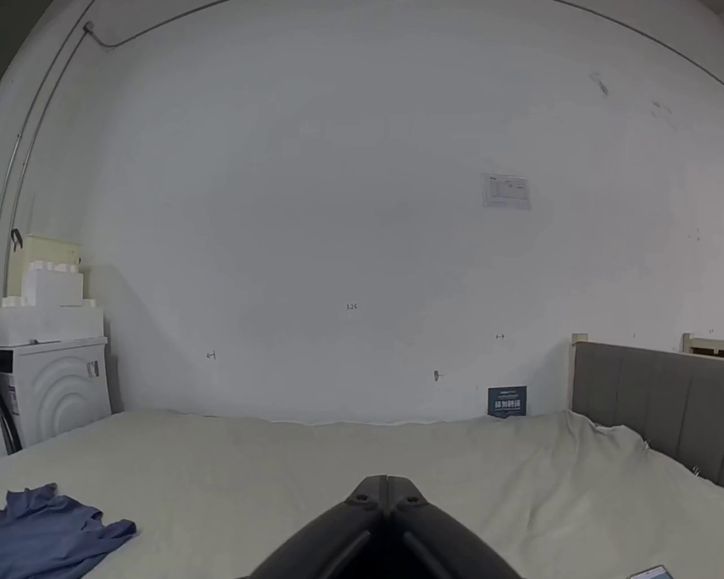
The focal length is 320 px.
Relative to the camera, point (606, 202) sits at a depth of 126 centimetres.
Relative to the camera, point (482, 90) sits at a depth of 136 centimetres.
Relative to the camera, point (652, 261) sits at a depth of 121 centimetres.
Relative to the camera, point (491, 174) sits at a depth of 132 centimetres.
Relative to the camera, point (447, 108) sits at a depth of 137 centimetres.
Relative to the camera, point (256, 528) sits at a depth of 48 centimetres.
